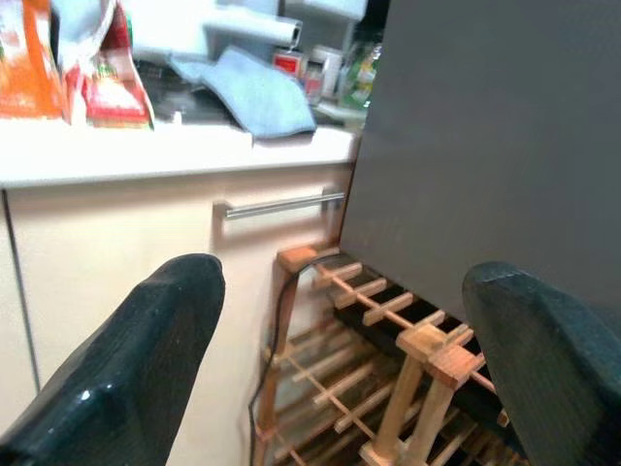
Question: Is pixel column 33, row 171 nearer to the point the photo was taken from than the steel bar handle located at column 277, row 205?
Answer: Yes

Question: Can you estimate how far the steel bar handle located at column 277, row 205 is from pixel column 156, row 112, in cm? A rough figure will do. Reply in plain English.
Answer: Between pixel column 156, row 112 and the steel bar handle located at column 277, row 205, the distance is 18 cm.

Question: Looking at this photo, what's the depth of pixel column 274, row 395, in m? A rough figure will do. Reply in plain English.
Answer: In this image, the depth of pixel column 274, row 395 is roughly 0.70 m.

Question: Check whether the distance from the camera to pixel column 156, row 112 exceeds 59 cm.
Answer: No

